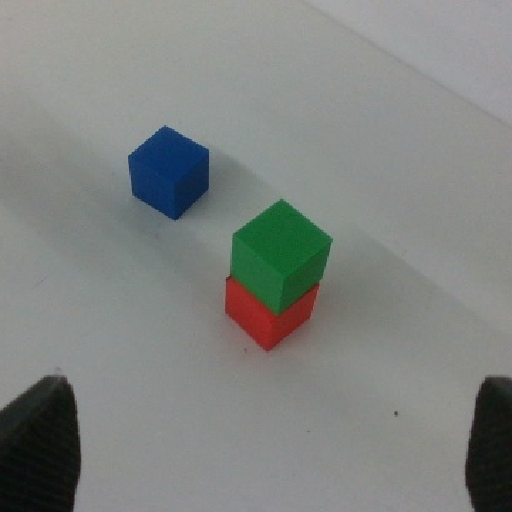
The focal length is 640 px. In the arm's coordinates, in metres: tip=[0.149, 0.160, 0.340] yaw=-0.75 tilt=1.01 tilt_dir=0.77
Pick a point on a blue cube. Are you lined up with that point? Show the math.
Blue cube: at (171, 161)
Where the gripper would land, going straight down: below the image
Offset right in the image ≈ -0.044 m
Offset up in the image ≈ 0.344 m
Image right, in the arm's axes = (cos(yaw), sin(yaw)) = (cos(-0.75), sin(-0.75)) = (0.732, -0.682)
Image up, in the arm's axes = (-sin(yaw), cos(yaw)) = (0.682, 0.732)
Move = offset right * image right + offset up * image up = -0.044 * (0.732, -0.682) + 0.344 * (0.682, 0.732) = (0.202, 0.282) m
New position = tip + move = (0.149, 0.160) + (0.202, 0.282) = (0.351, 0.442) m
Distance to move = sqrt(0.202^2 + 0.282^2) = 0.347 m
Lined up (within 0.02 m)? 0.347 >= 0.02, so no
